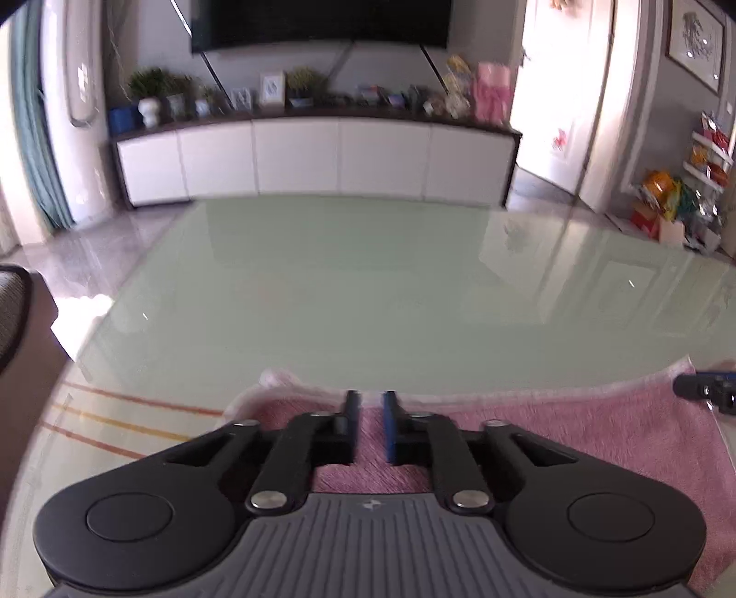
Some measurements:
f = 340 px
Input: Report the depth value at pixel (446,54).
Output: 1.24 m
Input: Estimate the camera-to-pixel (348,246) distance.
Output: 0.32 m
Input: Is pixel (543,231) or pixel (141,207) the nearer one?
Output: Pixel (543,231)
